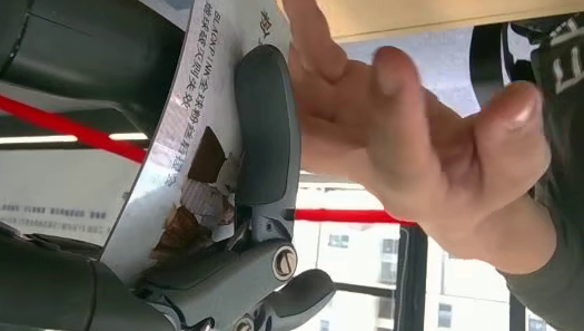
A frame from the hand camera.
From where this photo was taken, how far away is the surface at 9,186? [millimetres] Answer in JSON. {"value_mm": 3483}
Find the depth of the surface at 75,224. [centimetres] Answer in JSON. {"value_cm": 323.7}
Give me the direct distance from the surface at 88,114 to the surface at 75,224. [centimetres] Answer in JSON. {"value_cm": 81.0}
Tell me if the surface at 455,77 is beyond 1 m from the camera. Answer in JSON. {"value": true}
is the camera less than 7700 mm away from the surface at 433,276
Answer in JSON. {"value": true}
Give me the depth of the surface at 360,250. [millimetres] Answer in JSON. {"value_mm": 3550}
